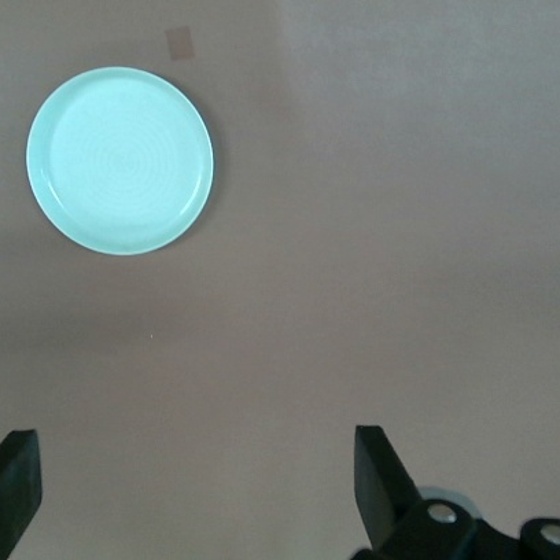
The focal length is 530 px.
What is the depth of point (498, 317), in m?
0.583
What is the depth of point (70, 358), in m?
0.588
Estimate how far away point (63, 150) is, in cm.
53.8
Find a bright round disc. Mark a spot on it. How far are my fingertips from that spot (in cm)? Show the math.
Where the fingertips would meet: pixel (200, 437), depth ~ 16.4 cm
Bright round disc: pixel (121, 158), depth ~ 54.0 cm
Forward = object depth - fingertip depth = 54.0 - 16.4 = 37.6 cm
Right of the fingertips ~ -10.3 cm
Down from the fingertips ~ -14.1 cm
Distance = sqrt(forward**2 + right**2 + down**2) = sqrt(37.6**2 + (-10.3)**2 + (-14.1)**2) = 41.5 cm
